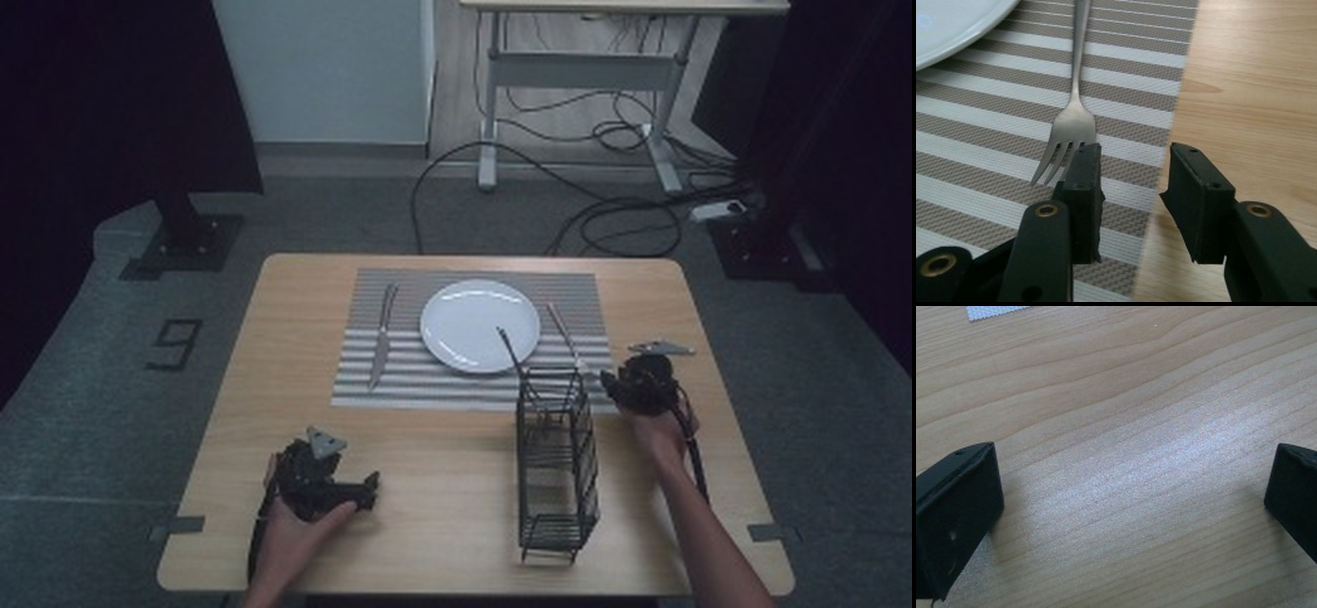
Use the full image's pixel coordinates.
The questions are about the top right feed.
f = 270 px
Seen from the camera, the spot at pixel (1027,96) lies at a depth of 0.157m.
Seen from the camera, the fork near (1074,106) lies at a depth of 0.150m.
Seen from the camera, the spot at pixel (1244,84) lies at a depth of 0.153m.
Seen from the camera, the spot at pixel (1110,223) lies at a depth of 0.118m.
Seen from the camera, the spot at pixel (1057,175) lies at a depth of 0.130m.
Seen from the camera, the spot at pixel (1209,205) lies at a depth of 0.071m.
